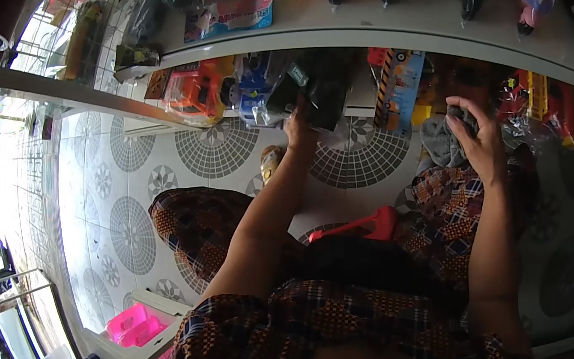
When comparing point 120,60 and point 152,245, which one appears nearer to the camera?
point 120,60

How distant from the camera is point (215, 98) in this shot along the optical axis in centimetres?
67.3

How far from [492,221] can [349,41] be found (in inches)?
18.42

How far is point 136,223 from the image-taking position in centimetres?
105.9

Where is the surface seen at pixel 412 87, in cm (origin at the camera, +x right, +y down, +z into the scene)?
(24.6, -18.9, 46.8)

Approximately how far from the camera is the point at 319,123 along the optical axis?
1.733 ft

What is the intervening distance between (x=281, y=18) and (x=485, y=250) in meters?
0.475

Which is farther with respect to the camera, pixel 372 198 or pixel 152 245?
pixel 152 245

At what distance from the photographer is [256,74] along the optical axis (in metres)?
0.623

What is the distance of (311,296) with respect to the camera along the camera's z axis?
278 mm

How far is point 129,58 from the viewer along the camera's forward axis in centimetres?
46.0

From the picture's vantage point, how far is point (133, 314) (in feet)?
2.804

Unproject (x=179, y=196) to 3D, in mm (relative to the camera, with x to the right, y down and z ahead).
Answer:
(-212, 31, 489)

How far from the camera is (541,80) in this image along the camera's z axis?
36.6 centimetres

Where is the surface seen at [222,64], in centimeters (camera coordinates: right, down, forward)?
(-18.5, -30.9, 65.8)

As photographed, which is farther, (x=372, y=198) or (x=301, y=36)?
(x=372, y=198)

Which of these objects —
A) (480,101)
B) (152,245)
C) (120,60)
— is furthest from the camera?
(152,245)

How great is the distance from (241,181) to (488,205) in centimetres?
74.7

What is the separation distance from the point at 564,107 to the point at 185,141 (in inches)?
48.28

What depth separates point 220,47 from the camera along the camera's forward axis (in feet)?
1.698

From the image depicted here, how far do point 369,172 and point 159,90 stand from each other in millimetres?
642

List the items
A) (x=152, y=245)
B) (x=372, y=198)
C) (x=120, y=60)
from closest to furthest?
(x=120, y=60) < (x=372, y=198) < (x=152, y=245)

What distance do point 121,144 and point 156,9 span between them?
2.762 ft
